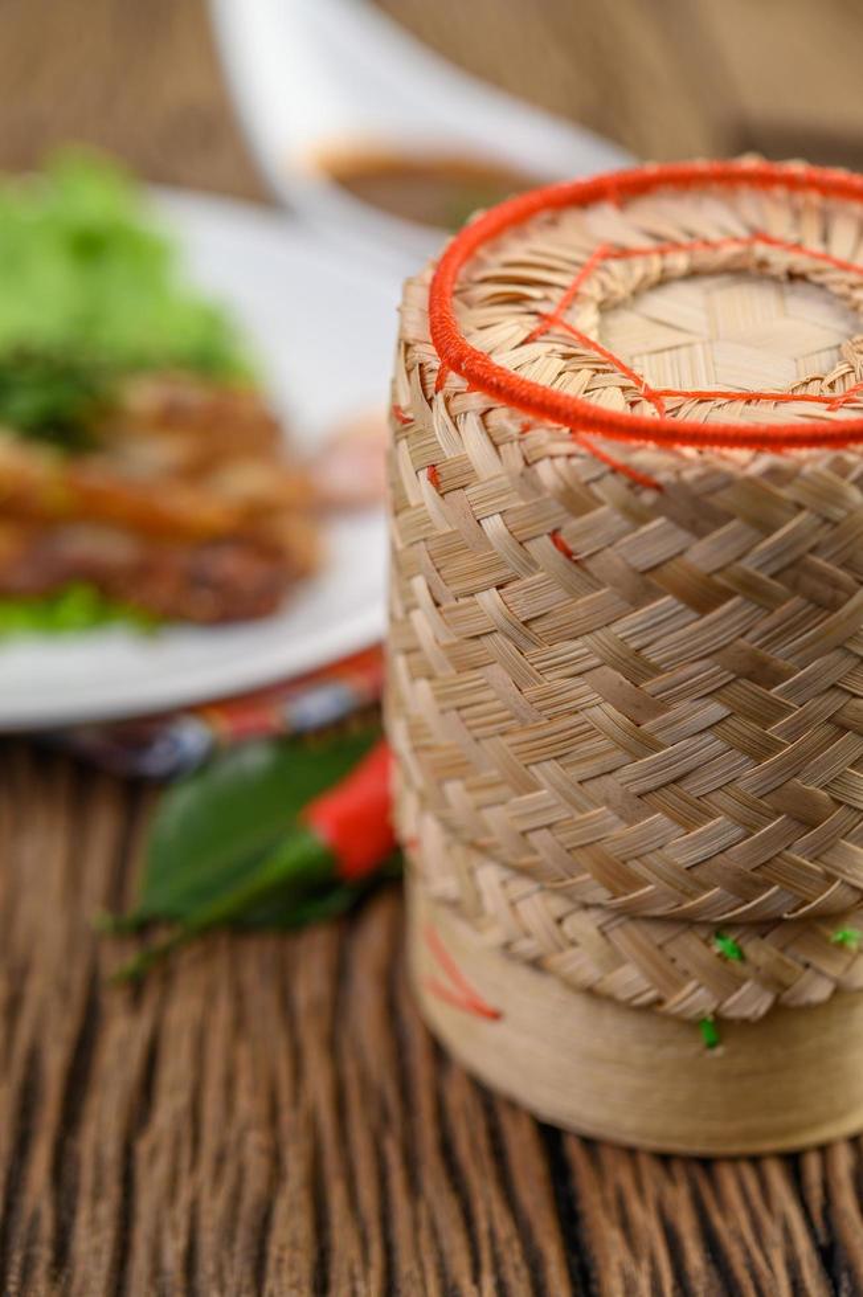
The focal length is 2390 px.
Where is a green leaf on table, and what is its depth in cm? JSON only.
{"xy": [234, 818], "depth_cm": 60.6}
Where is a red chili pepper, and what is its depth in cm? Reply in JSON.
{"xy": [303, 855], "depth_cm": 57.8}
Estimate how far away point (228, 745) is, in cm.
62.6
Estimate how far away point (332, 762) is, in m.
0.62
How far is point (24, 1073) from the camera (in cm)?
54.5
